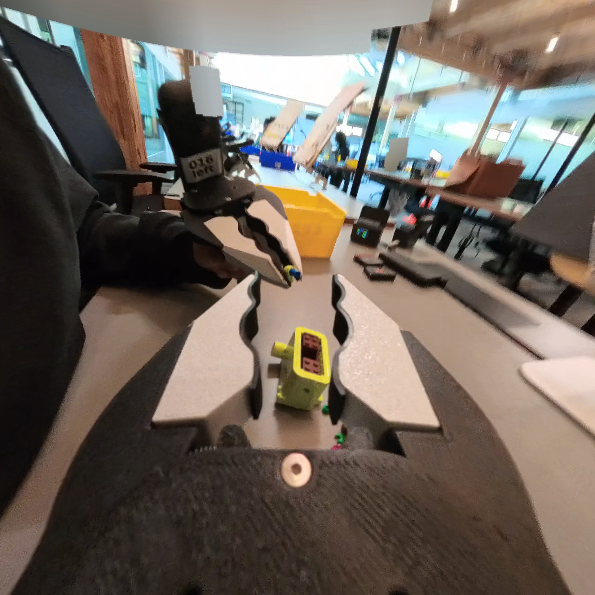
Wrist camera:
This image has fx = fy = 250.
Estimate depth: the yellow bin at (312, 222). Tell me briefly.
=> 485 millimeters, roughly.
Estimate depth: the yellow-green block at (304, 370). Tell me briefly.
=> 213 millimeters, roughly.
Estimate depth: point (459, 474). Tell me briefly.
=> 53 millimeters, roughly.
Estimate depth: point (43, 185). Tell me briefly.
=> 202 millimeters, roughly.
